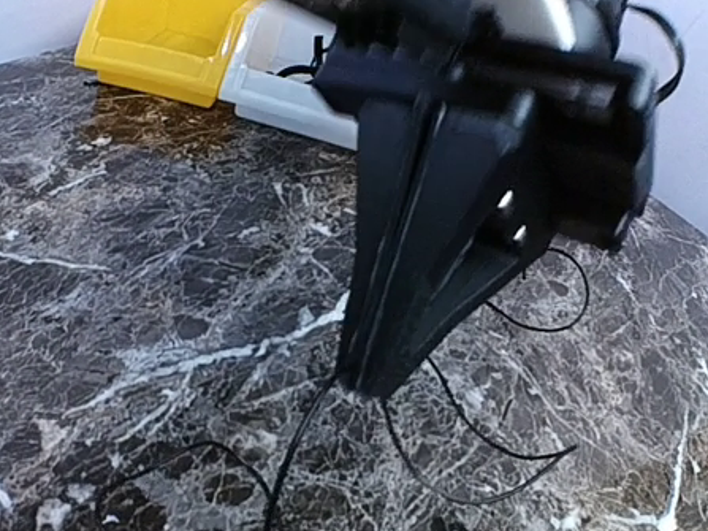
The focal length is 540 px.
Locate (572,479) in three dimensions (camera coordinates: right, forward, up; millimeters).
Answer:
(111, 245, -107)

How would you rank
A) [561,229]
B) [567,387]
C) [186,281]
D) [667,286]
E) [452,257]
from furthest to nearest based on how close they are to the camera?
[667,286]
[567,387]
[186,281]
[561,229]
[452,257]

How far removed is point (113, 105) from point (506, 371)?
13.16 inches

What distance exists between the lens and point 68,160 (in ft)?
1.026

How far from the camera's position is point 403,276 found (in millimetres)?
137

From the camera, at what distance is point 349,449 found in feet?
0.743

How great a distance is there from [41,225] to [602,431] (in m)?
0.333

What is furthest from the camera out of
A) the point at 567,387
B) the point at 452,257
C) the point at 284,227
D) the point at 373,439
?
the point at 284,227

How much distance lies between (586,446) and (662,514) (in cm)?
6.1

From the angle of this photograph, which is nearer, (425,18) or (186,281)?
(425,18)

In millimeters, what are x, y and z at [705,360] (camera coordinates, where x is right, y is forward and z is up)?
(270, 353, -72)

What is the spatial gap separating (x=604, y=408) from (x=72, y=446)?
10.91 inches

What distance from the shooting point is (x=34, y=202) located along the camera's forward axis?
27.7 cm

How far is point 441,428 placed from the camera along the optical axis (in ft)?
0.815

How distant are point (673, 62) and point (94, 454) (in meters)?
0.666

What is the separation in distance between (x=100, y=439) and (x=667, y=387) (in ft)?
1.101

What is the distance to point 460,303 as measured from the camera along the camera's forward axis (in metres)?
0.153

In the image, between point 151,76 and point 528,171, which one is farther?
point 151,76

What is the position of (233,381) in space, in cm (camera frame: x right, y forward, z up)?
(-5.3, 23.5, -5.2)

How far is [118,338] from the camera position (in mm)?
232

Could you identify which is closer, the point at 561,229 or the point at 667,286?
the point at 561,229

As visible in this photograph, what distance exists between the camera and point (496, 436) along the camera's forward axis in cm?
25.3

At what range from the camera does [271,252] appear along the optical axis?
0.998 feet
